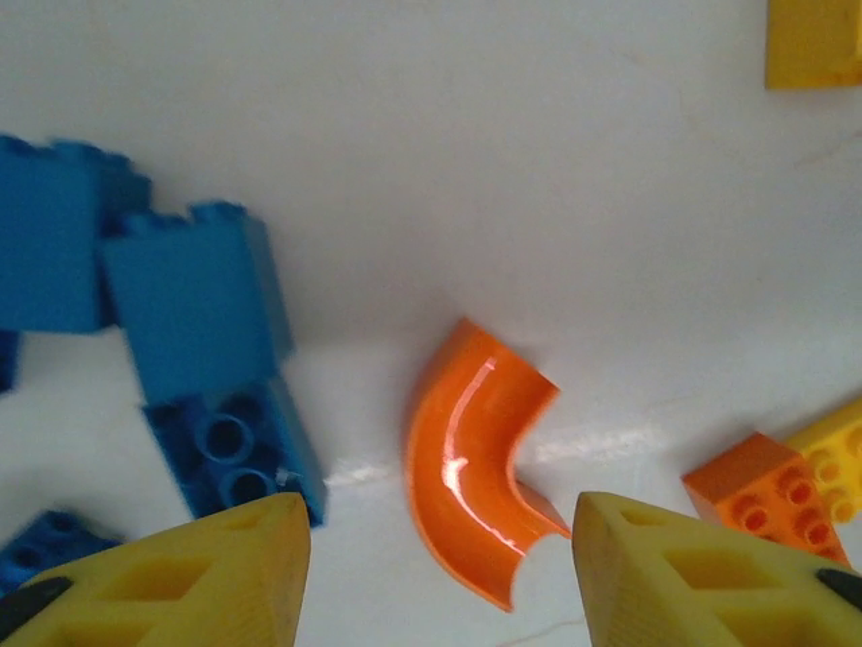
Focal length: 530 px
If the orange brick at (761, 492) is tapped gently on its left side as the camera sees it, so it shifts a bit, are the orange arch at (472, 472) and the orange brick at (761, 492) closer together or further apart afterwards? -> further apart
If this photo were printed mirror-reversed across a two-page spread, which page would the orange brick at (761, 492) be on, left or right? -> left
